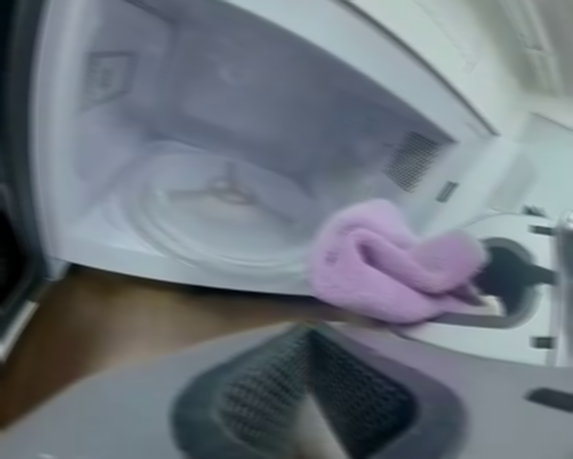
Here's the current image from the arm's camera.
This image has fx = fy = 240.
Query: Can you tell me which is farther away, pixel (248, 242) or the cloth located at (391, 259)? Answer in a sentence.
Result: Pixel (248, 242) is the farther one.
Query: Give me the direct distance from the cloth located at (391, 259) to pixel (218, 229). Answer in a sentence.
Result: It comes to 176 millimetres.
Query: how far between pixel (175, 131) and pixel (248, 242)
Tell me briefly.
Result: Roughly 252 millimetres in a straight line.
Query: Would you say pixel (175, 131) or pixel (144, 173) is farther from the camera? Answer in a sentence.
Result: My answer is pixel (175, 131).
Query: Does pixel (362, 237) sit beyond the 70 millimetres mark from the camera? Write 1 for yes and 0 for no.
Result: 1
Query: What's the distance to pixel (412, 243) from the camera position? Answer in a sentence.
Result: The depth is 132 millimetres.
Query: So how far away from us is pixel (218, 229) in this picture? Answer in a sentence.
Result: I'd say 243 millimetres.
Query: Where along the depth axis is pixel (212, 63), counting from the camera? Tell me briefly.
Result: Close to 307 millimetres.
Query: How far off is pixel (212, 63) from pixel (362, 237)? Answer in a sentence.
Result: They're about 349 millimetres apart.
